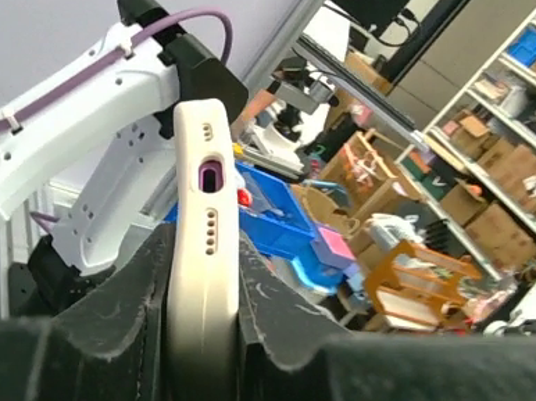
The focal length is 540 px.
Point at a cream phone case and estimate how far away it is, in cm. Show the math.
Pixel: (202, 304)
Edge pixels: (168, 299), (238, 299)
Span in pixels = 238 - 168 = 70 px
Physical span ≈ 1.2 cm
Depth = focal length · physical span / span in pixels = 540 · 1.2 / 70 = 9.3 cm
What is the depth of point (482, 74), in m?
3.863
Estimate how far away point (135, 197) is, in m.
0.532
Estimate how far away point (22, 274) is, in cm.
70.4
